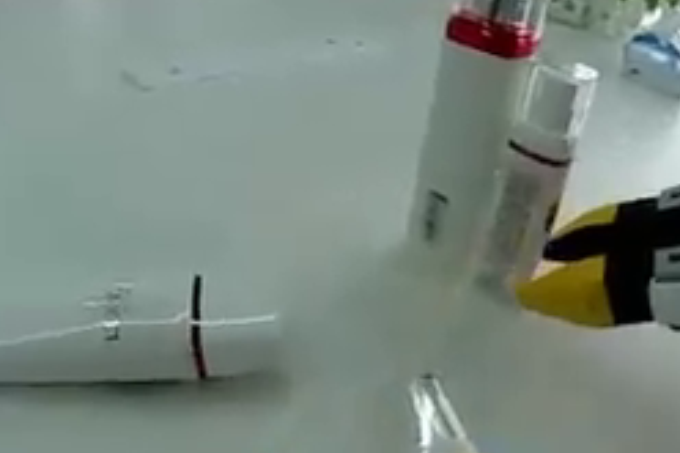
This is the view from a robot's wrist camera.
[request] Turn the image a quarter turn counterclockwise. Which of the white tube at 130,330 or the small bottle at 557,97 would then be further left?
[reply] the small bottle
[request] If the tall red-collared bottle at 483,56 and the white tube swapped places, which way would the white tube have to move across the image, left or right?
[reply] right
[request] Is the white tube neither right of the centre nor in the exact middle of the photo?
[reply] yes
